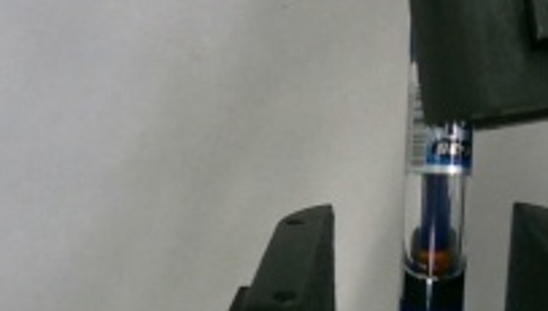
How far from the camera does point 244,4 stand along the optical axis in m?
0.197

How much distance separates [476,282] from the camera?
17.5cm

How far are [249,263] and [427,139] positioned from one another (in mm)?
94

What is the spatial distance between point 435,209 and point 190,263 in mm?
98

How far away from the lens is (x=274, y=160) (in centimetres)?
18.4

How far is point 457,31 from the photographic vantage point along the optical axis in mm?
83

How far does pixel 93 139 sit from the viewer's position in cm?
18.5

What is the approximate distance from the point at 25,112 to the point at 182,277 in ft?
0.217

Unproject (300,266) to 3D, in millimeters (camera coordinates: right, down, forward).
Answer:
(4, 16, 85)

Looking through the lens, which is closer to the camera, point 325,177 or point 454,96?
point 454,96

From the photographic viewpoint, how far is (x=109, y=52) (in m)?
0.192

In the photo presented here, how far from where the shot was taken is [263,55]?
192mm

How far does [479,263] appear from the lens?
6.94 inches

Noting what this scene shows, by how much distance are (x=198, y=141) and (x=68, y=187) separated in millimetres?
39

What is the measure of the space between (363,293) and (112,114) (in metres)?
0.092

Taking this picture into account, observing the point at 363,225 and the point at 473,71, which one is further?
the point at 363,225

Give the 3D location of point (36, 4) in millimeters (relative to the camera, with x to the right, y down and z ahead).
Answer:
(-70, -45, 195)

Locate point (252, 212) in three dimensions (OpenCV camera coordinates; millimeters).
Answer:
(-6, 17, 180)

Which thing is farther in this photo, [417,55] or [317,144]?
[317,144]

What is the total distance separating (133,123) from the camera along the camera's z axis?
186 millimetres
